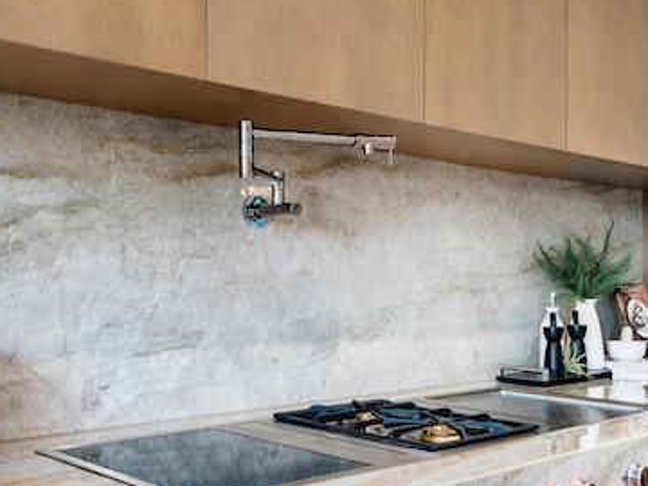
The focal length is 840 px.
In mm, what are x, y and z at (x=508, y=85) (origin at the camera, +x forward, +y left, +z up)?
(1797, -398, 339)

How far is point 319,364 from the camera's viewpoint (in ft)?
6.31

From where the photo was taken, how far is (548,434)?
1.52 metres

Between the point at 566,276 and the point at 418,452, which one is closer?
the point at 418,452

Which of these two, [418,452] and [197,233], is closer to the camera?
[418,452]

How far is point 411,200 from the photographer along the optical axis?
2.14m

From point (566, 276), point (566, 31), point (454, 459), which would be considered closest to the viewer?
point (454, 459)

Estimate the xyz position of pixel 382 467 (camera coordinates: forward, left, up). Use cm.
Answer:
(126, -9, -34)

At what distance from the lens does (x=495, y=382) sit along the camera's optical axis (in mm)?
2291

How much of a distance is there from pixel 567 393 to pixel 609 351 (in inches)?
24.1

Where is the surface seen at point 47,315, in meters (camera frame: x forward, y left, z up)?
(1.53, 0.49, -0.13)

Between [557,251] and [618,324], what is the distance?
47cm

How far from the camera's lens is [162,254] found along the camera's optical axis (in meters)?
1.67

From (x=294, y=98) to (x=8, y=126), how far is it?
50cm

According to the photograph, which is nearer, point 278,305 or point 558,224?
point 278,305

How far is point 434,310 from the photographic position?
2.20 m

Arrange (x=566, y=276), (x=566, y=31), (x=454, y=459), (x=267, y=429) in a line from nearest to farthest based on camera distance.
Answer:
1. (x=454, y=459)
2. (x=267, y=429)
3. (x=566, y=31)
4. (x=566, y=276)

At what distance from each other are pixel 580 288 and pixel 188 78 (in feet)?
5.00

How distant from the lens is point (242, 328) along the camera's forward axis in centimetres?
179

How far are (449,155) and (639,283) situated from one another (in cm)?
109

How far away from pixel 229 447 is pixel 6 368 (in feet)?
1.34

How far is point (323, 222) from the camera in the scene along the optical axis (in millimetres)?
1949

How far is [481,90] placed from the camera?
5.70 ft
